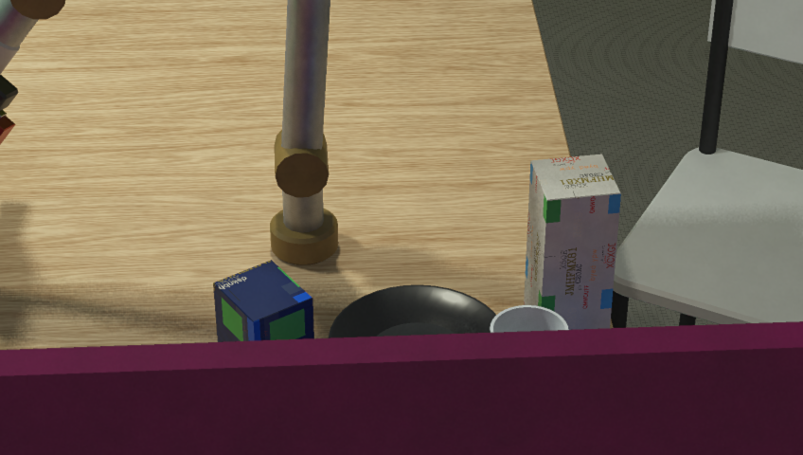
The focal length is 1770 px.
[request] what depth is the box located at 572,239 at
Report lengths in feet.
[reply] approximately 5.6 feet
[request] Let me know the depth of the spot at pixel 300,198. Report lengths in feet.
[reply] approximately 6.2 feet
[request] For this image, determine the depth of the spot at pixel 3,106. Report lengths in feet.
[reply] approximately 5.9 feet
[request] Depth estimate for the spot at pixel 527,58, please. Report lengths in feet.
[reply] approximately 7.5 feet
[request] Depth of the spot at pixel 660,255 from the viewer? Report lengths in feet.
[reply] approximately 8.7 feet
[request] Not the pixel distance, the real one: how far is the box located at 572,239 from the spot at pixel 300,198? Report lengths in feet.
[reply] approximately 1.1 feet
[request] Looking at this photo, what's the depth of the spot at pixel 283,144? Report lengths in feet.
[reply] approximately 6.1 feet
[request] What is the depth value of the spot at pixel 593,241? Report lengths in feet.
[reply] approximately 5.6 feet
